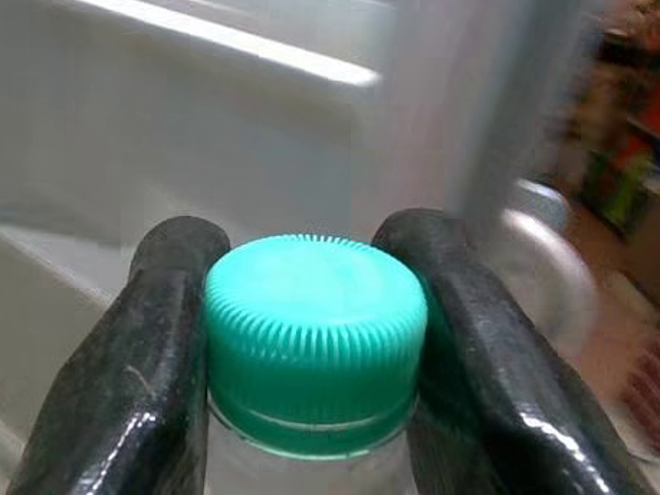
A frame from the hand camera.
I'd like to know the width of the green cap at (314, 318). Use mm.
26

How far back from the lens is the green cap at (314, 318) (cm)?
6.9

